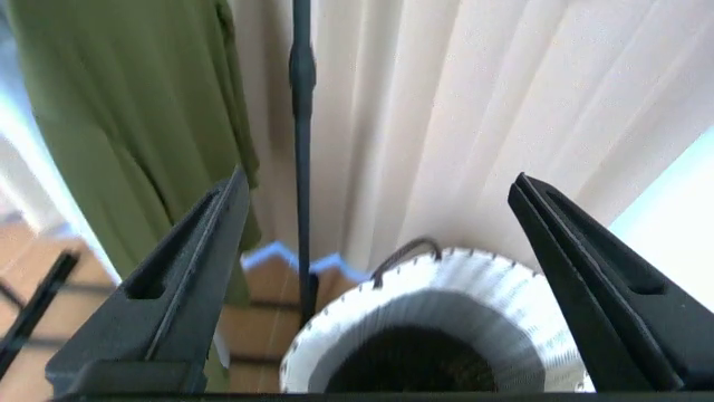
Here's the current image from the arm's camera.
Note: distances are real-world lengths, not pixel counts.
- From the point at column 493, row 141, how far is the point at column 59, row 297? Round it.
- ~46 in
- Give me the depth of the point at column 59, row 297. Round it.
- ~37 in
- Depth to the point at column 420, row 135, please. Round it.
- ~31 in
